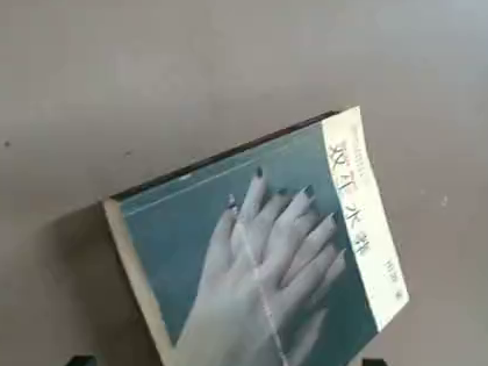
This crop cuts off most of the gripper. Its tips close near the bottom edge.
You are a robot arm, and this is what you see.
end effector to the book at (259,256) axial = 0.107 meters
